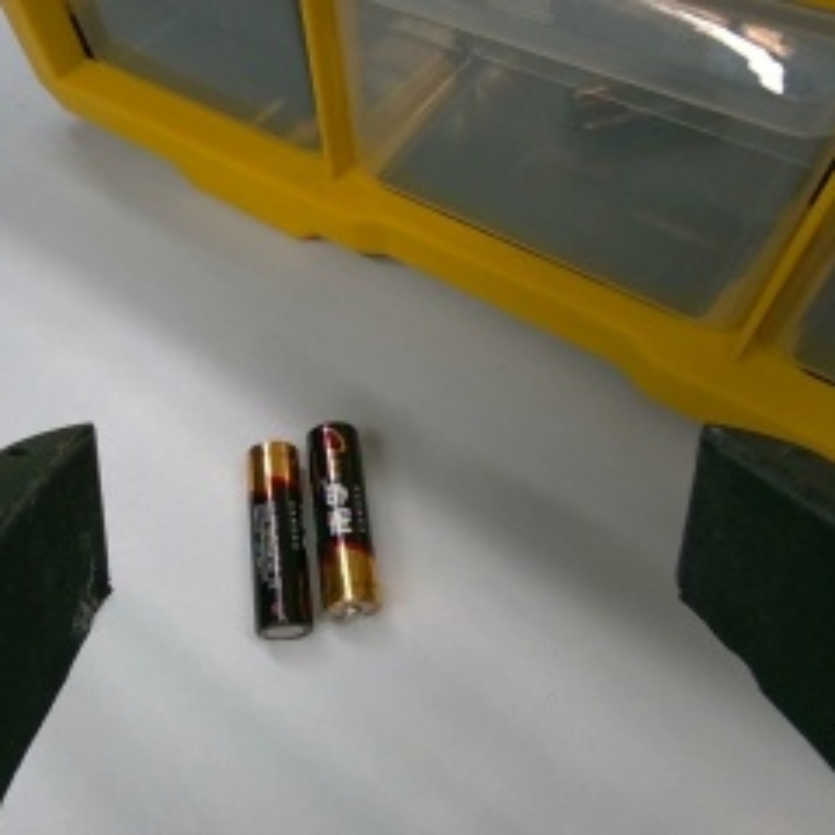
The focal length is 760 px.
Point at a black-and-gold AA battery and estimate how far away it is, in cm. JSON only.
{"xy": [280, 527], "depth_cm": 18.5}
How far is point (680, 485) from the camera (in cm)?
18.9
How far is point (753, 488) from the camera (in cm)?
8.6
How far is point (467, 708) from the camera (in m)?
0.17
